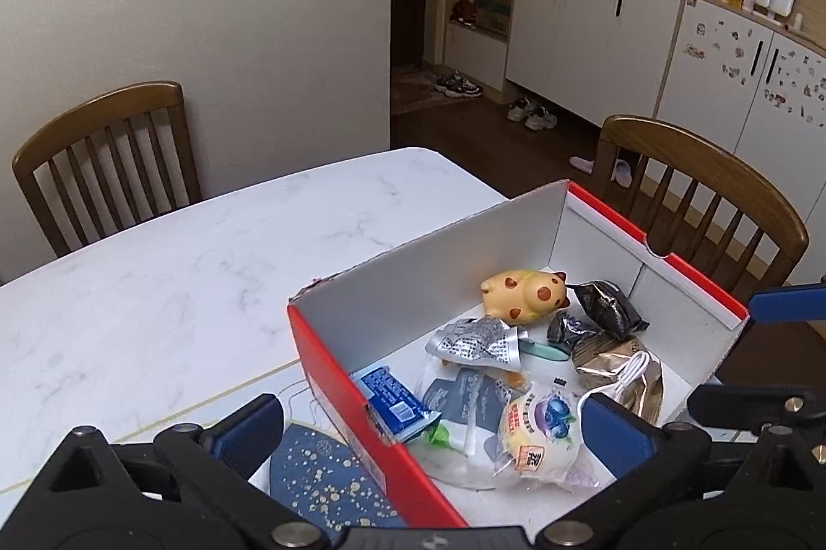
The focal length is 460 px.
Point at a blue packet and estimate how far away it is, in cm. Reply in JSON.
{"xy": [401, 415], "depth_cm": 30.9}
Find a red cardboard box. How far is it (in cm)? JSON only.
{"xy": [377, 312], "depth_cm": 34.7}
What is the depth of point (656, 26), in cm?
156.5
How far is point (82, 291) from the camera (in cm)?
41.9
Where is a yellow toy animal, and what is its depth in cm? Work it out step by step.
Position in the image: (522, 295)
Opposite edges: (483, 303), (565, 288)
Apparent size = √((565 − 483)² + (303 − 288)²) = 83 px
True size ≈ 7.1 cm
Distance = focal length × true size ÷ apparent size = 460 × 7.1 ÷ 83 = 39.3 cm
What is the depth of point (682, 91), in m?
1.603
